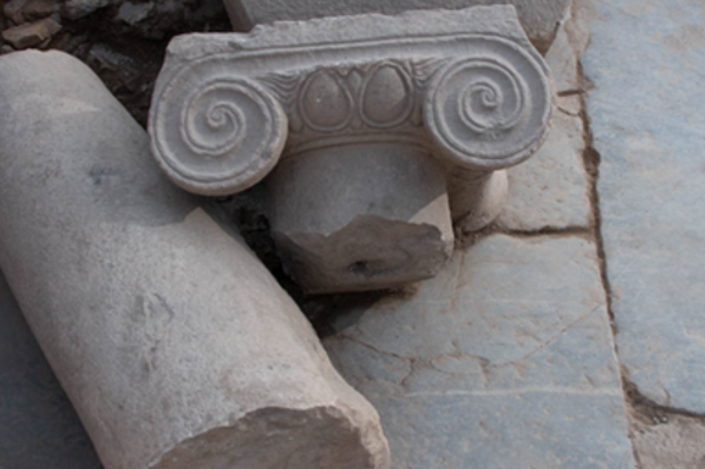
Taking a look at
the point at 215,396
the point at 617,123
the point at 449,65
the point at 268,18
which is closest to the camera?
the point at 215,396

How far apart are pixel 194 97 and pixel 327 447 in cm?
81

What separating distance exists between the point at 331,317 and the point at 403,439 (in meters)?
0.41

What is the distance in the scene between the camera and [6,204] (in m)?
2.08

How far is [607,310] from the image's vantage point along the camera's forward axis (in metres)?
2.35

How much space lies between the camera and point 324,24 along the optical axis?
6.57ft

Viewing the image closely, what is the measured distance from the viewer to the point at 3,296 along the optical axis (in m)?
2.43

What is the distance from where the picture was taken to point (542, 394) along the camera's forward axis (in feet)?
7.09

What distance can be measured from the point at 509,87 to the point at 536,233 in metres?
0.73

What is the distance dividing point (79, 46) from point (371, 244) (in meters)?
1.46

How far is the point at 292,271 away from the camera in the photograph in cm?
222

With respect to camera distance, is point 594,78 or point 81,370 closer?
point 81,370

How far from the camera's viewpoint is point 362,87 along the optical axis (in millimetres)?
1947

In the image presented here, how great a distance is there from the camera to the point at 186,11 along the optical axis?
2974 millimetres

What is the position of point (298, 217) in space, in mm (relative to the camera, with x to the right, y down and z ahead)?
(-128, -41, 2076)

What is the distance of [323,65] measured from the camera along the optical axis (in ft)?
6.33

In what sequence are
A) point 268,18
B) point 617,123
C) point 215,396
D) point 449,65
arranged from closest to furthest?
point 215,396 < point 449,65 < point 268,18 < point 617,123

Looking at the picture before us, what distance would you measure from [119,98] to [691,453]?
2.08 meters

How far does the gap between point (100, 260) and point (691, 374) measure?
1.49m

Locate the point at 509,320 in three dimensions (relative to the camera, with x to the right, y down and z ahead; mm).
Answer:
(424, 232, 2325)

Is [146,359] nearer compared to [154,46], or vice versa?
[146,359]

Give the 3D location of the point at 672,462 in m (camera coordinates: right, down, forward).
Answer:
(0.77, 0.55, 2.06)

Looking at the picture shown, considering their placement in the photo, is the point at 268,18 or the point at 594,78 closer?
the point at 268,18
